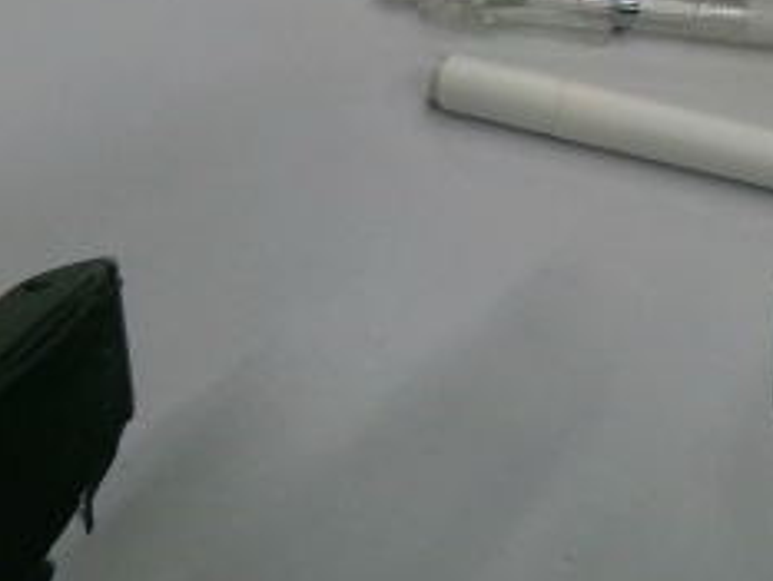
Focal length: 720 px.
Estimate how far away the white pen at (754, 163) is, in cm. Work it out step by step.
True span: about 1.2 cm
Opposite edges: (750, 183), (763, 128)
Span in pixels = sqrt((763 - 750)^2 + (183 - 128)^2) = 57 px
Depth = focal length * true span / span in pixels = 720 * 1.2 / 57 = 15.2 cm
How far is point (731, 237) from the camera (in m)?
0.154
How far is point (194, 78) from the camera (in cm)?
16.3
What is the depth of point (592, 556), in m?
0.115
